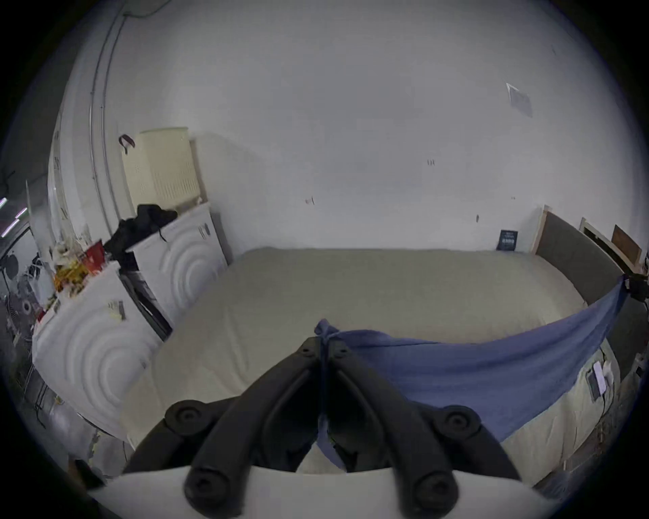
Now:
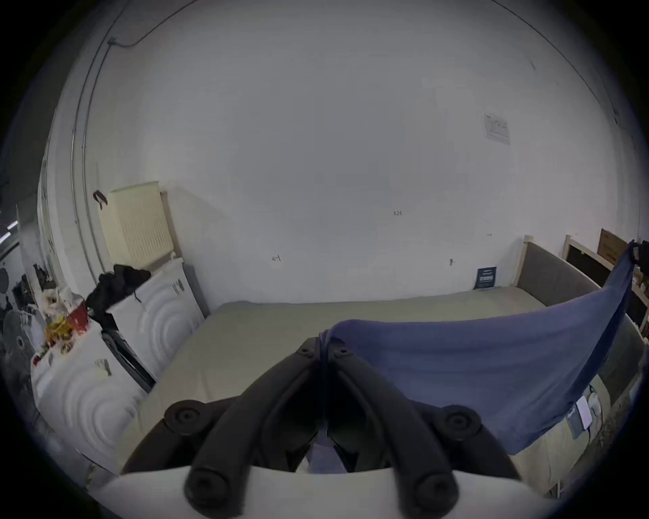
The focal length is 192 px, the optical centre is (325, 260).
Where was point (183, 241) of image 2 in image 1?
[210, 188]
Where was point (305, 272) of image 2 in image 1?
[338, 215]
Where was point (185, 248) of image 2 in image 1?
[212, 194]
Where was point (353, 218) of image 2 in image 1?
[389, 164]
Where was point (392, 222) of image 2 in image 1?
[425, 171]
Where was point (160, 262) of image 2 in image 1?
[186, 205]
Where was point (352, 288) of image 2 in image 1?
[383, 234]
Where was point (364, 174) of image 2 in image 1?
[400, 124]
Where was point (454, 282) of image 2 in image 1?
[480, 239]
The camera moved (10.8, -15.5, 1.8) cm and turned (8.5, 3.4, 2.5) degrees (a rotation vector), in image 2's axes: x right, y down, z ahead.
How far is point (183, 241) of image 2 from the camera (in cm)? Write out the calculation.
In image 1: (210, 188)
Lens distortion: too large to triangulate
Depth ≈ 103.3 cm
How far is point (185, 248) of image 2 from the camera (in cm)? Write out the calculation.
In image 1: (212, 194)
Lens distortion: too large to triangulate
Depth ≈ 105.1 cm
